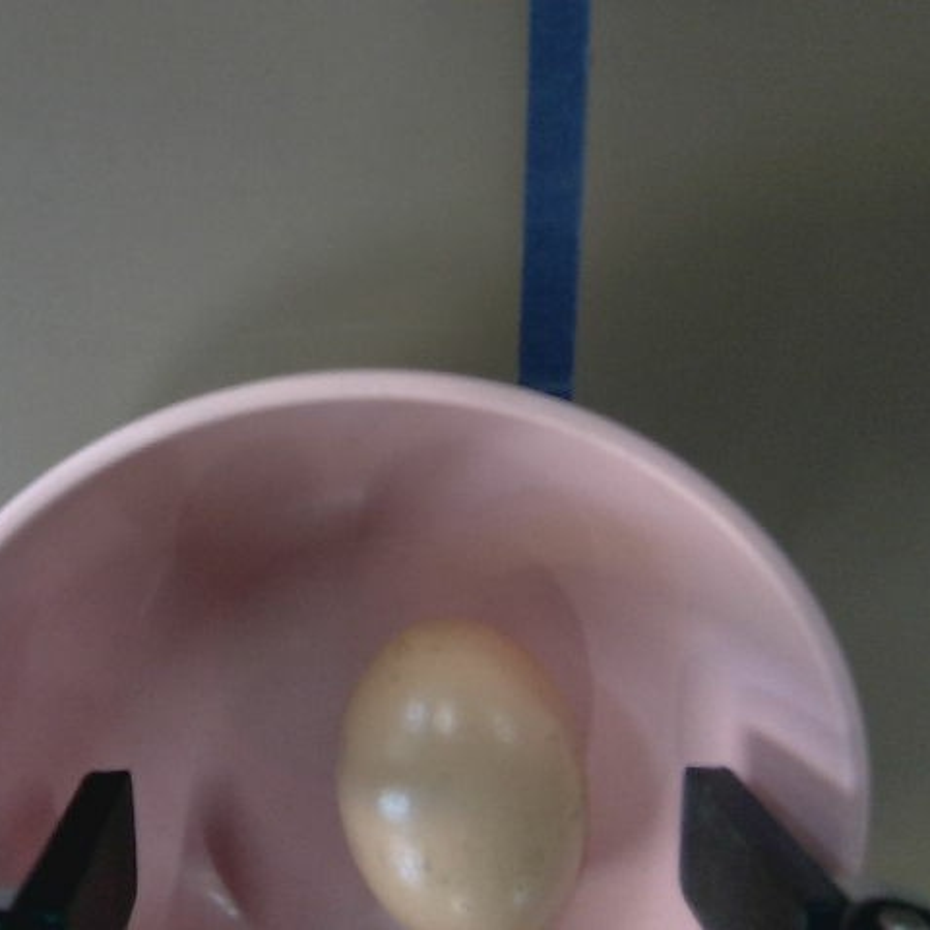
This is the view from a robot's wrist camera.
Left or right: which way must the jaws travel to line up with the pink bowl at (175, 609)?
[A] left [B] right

[A]

